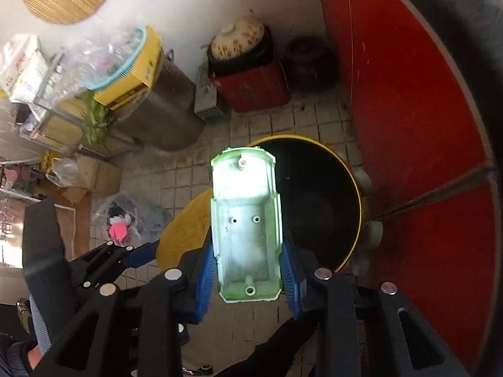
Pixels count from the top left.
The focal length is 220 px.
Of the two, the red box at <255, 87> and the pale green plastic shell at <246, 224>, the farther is the red box.
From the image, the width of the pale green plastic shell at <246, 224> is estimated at 3.3 centimetres.
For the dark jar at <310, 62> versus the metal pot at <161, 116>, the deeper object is the metal pot.
